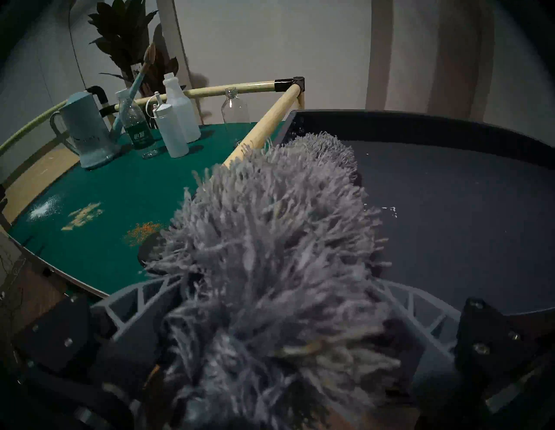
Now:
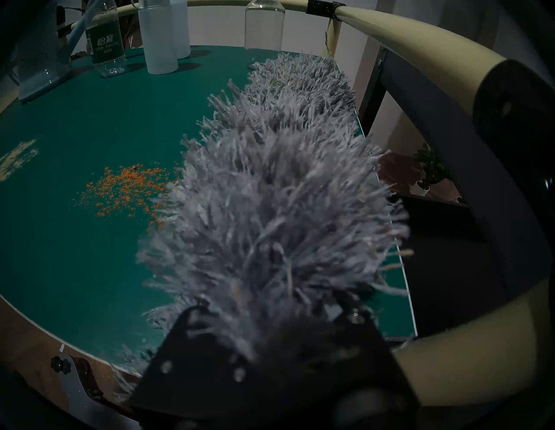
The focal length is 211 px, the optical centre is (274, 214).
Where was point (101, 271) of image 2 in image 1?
[127, 267]
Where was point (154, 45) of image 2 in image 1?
[170, 140]
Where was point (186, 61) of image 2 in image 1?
[195, 144]
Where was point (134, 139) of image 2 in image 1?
[153, 206]
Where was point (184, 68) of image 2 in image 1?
[193, 151]
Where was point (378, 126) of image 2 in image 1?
hidden
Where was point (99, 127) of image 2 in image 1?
[137, 198]
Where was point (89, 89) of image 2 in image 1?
[133, 168]
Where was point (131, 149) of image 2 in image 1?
[151, 212]
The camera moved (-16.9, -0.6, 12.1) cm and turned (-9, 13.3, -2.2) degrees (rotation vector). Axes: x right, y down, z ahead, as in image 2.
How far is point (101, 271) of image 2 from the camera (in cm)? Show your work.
Same point in image 1: (127, 267)
Lens distortion: too large to triangulate
Depth ~ 10.8 cm
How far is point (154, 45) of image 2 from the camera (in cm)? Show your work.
Same point in image 1: (170, 140)
Lens distortion: too large to triangulate
Depth ~ 27.1 cm
